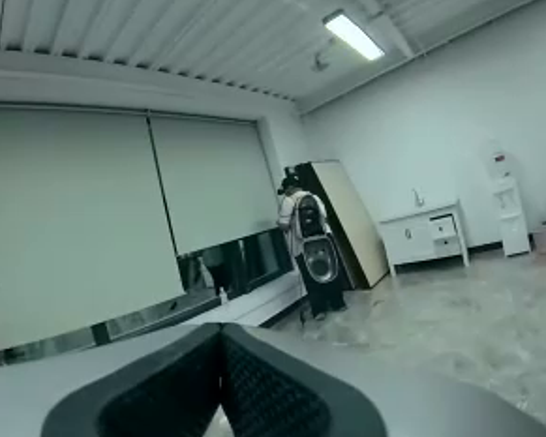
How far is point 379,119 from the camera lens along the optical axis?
13.372 feet

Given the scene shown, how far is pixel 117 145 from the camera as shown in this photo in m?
2.42

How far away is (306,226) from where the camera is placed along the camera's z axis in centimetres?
295.7

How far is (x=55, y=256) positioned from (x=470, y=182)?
4.69 meters

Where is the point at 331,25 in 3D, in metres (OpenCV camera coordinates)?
(0.526, -1.564, 2.028)

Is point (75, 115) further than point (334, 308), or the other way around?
point (334, 308)

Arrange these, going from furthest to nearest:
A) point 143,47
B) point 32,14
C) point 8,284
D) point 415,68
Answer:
point 415,68 → point 143,47 → point 8,284 → point 32,14

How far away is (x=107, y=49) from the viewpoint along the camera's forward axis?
1.96 meters

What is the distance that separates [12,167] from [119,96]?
1.21m

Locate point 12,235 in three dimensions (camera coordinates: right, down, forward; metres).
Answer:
(-1.937, 0.183, 1.612)

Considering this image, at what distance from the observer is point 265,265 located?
3929 mm

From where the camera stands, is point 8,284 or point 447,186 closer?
point 8,284

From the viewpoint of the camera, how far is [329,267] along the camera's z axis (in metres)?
2.85

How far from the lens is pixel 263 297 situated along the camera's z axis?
10.693 feet

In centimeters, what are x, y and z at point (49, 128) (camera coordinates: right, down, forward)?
(-193.3, -75.8, 192.7)

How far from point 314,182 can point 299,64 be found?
5.213ft

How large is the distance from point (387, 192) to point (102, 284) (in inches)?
153.63

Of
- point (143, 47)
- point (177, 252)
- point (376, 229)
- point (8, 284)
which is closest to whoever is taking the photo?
point (8, 284)

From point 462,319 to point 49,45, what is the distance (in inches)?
159.44

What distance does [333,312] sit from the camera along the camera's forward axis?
3.17 meters

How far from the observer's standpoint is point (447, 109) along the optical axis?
11.403 feet

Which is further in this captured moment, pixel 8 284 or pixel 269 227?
pixel 269 227

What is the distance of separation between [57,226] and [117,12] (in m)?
1.78
